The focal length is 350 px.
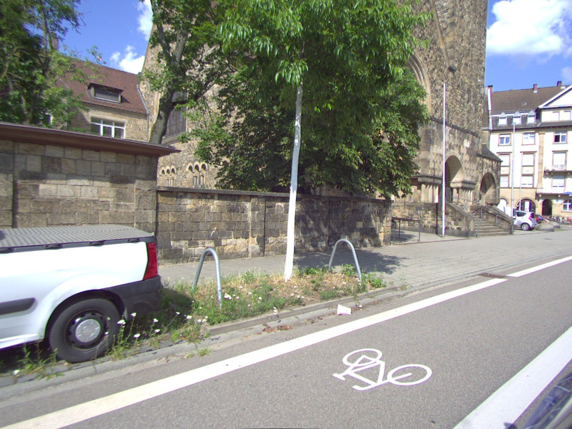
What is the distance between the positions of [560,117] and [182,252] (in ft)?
233

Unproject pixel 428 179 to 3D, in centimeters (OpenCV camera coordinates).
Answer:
(911, -217, 2286)

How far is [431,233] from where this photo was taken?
20.6 meters

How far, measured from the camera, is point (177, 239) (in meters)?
8.22

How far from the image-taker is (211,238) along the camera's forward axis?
28.8ft

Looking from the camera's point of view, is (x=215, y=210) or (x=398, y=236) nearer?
(x=215, y=210)

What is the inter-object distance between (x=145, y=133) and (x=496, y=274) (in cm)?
3149

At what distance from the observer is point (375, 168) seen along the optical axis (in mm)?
13143

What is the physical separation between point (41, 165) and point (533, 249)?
1640 cm

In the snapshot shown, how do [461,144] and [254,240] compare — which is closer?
[254,240]

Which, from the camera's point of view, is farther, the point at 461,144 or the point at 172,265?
the point at 461,144

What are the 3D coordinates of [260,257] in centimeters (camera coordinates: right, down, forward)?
(-70, 112, 963)

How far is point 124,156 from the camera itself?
7387mm

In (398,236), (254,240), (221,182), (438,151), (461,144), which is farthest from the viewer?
(461,144)

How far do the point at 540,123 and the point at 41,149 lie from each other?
71958 millimetres

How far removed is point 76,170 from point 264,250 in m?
4.88

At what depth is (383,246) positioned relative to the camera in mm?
13115

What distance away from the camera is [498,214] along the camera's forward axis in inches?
957

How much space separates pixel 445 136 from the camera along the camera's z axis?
22.5 m

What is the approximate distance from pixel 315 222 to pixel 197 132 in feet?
14.7

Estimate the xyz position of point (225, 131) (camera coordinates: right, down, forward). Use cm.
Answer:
(-165, -219, 965)

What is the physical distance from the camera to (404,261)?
32.5ft

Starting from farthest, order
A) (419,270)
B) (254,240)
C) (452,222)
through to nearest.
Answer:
(452,222), (254,240), (419,270)
